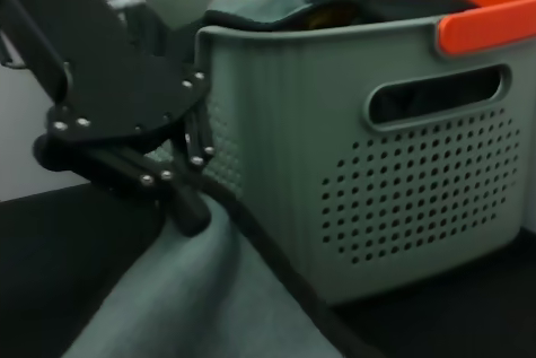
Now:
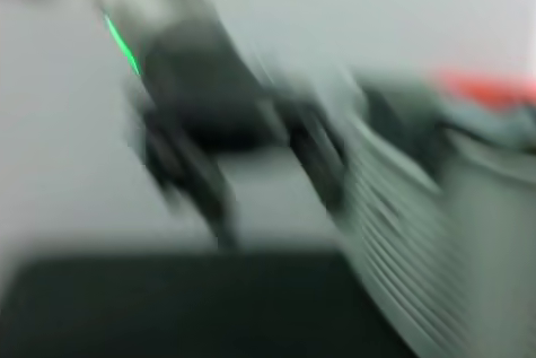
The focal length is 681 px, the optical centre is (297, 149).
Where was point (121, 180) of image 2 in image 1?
out of view
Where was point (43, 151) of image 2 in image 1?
out of view
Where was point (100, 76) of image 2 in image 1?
out of view
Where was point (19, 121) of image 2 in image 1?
out of view
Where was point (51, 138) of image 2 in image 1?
out of view
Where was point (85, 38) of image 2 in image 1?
out of view
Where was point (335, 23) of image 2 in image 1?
out of view
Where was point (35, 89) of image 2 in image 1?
out of view
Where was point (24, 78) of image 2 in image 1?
out of view
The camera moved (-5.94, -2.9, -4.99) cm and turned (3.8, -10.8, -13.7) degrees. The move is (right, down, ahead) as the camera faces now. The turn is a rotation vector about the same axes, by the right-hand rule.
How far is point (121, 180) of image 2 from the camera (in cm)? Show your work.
Same point in image 1: out of view, so can't triangulate
Estimated depth ≈ 73.2 cm
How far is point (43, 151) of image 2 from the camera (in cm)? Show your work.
Same point in image 1: out of view, so can't triangulate
Estimated depth ≈ 70.6 cm
